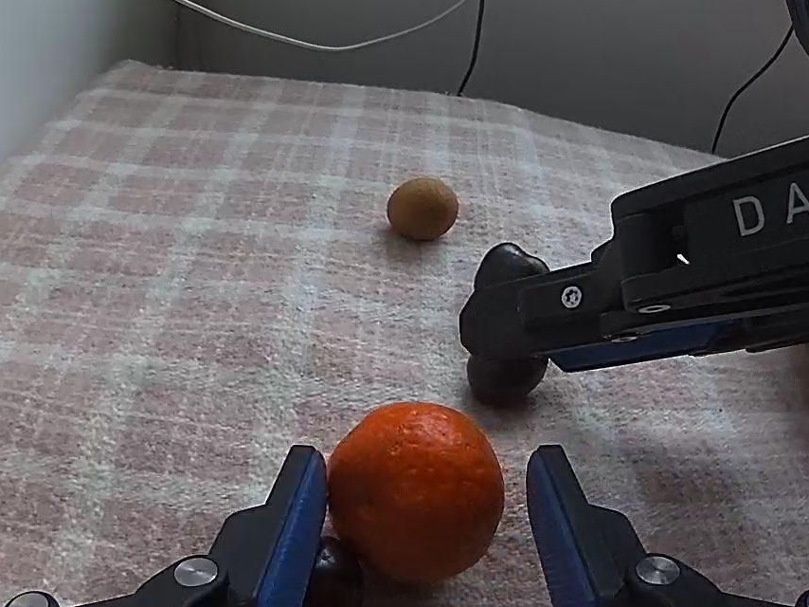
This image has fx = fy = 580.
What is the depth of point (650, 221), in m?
0.089
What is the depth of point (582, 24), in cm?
41.8
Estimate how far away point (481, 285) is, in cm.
20.2
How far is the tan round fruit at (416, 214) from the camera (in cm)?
22.5
